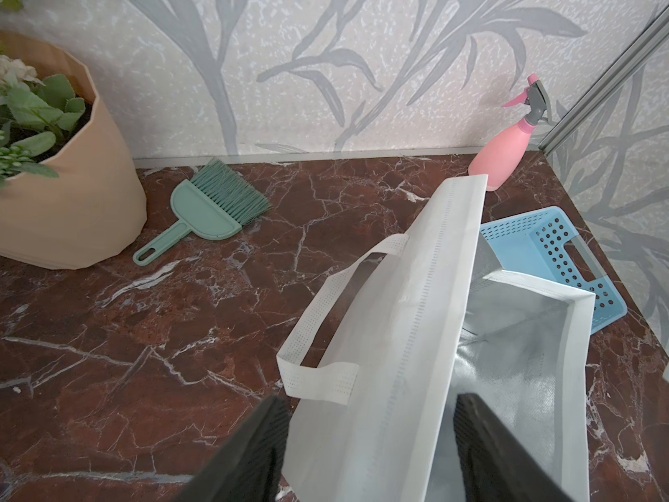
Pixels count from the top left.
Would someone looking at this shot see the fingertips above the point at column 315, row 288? No
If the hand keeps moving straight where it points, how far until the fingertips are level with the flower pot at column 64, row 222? 0.211 metres
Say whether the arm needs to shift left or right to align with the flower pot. Left
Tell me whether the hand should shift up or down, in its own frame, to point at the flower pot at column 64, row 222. Down
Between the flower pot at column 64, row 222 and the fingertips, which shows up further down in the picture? The fingertips
